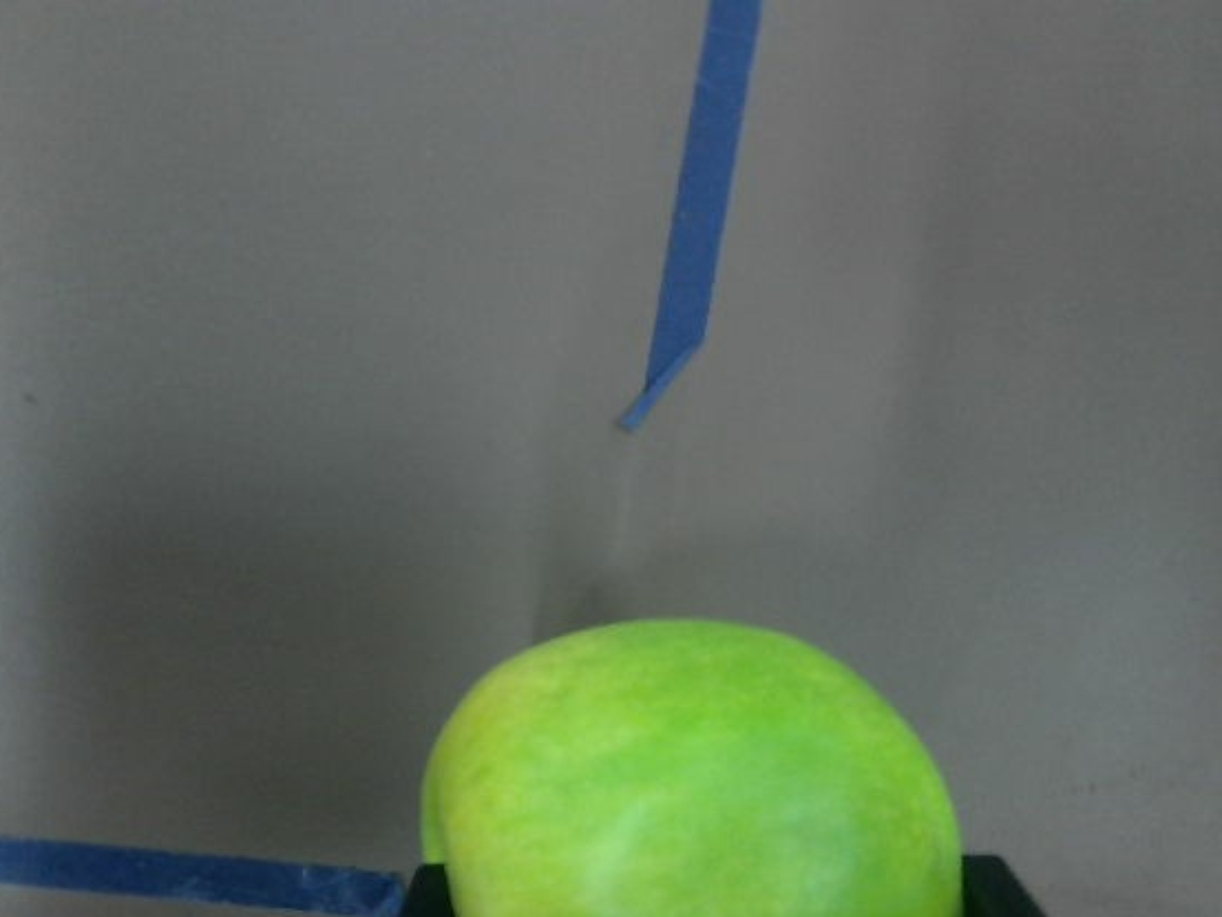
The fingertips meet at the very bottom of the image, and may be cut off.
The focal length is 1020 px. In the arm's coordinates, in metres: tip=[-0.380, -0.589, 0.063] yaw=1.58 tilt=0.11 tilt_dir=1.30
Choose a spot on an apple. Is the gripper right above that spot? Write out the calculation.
Apple: pixel (692, 849)
Spot straight below the gripper: (706, 900)
Gap right in the image ~ -0.005 m
Gap up in the image ~ 0.017 m
Image right, in the arm's axes = (cos(yaw), sin(yaw)) = (cos(1.58), sin(1.58)) = (-0.009, 1.000)
Image up, in the arm's axes = (-sin(yaw), cos(yaw)) = (-1.000, -0.009)
Move = gap right * image right + gap up * image up = -0.005 * (-0.009, 1.000) + 0.017 * (-1.000, -0.009) = (-0.017, -0.005) m
Target = tip + move = (-0.380, -0.589) + (-0.017, -0.005) = (-0.397, -0.594) m
Distance to move = sqrt((-0.017)**2 + (-0.005)**2) = 0.018 m
Lined up (within 0.02 m)? 0.018 < 0.02, so yes
